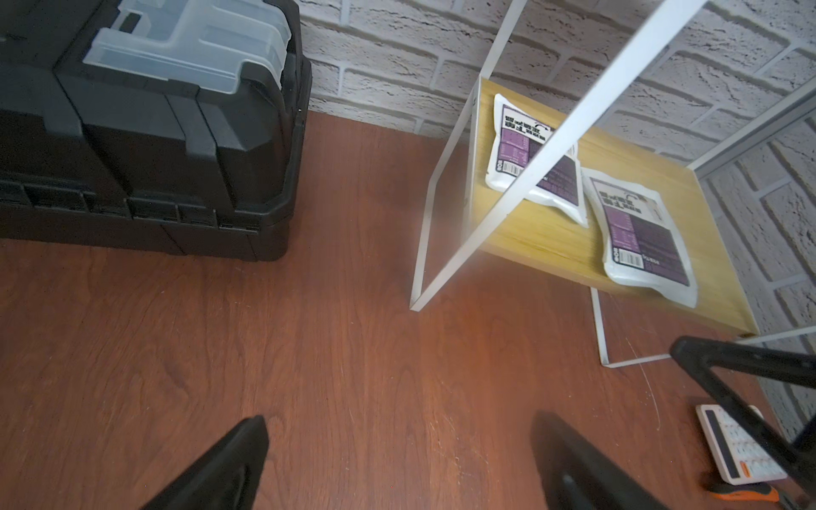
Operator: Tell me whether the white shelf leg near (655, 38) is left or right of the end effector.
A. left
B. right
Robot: B. right
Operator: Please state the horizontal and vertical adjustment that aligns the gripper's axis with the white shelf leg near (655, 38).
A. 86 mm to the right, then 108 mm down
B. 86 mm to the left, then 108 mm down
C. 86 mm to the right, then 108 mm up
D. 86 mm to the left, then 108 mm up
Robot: C. 86 mm to the right, then 108 mm up
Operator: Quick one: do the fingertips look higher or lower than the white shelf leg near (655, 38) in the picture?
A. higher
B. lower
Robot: B. lower
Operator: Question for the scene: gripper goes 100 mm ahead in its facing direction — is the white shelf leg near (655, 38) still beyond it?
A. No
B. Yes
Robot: A. No
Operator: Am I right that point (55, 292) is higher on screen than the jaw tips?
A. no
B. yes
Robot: B. yes
